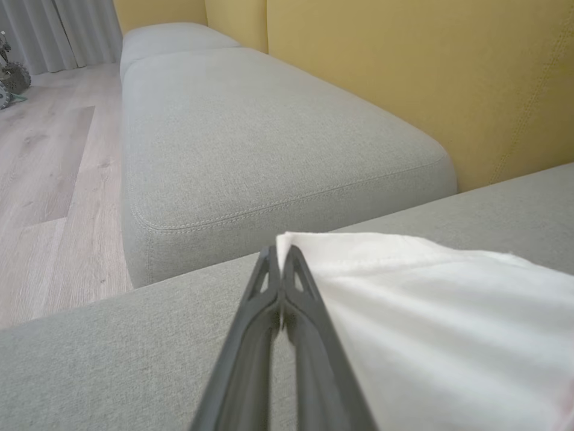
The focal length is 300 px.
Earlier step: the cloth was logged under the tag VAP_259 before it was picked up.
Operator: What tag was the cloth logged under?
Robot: VAP_259
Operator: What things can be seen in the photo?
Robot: A sofa, white cloth, gripper, floor, curtain
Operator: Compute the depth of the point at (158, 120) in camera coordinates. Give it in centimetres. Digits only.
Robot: 59.2
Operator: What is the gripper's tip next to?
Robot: A corner of the white cloth
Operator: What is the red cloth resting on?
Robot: The cloth is white; it's on the grey seat
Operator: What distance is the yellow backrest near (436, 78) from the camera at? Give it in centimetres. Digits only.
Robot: 57.4
